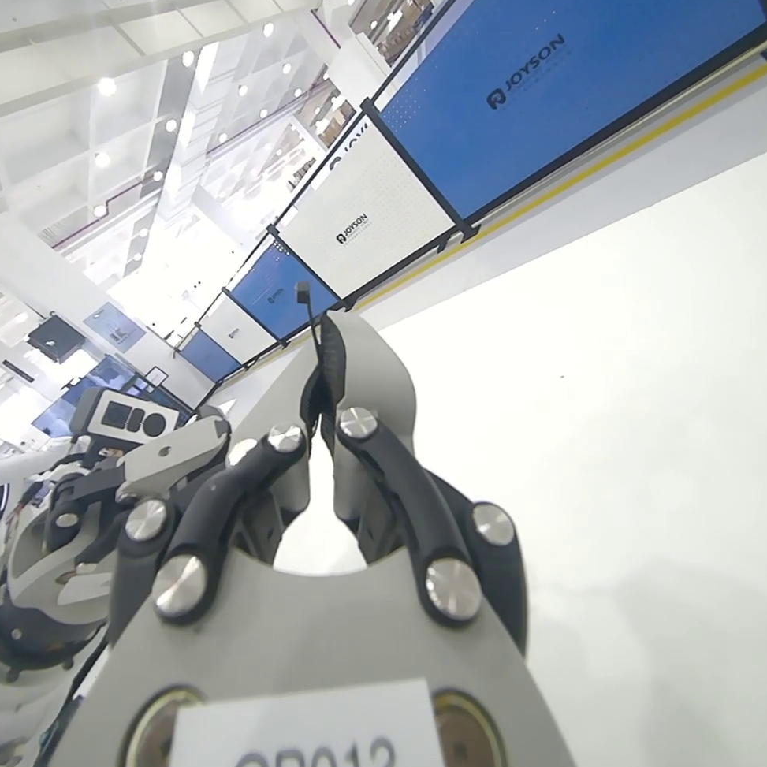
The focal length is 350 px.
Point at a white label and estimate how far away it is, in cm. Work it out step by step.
Position in the image: (377, 731)
Opposite edges: (175, 729), (435, 729)
Span in pixels = 435 - 175 = 260 px
True span: about 3.3 cm
Distance = focal length * true span / span in pixels = 350 * 3.3 / 260 = 4.4 cm
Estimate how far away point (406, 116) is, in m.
1.82
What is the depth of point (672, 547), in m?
0.18
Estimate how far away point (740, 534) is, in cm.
16.8
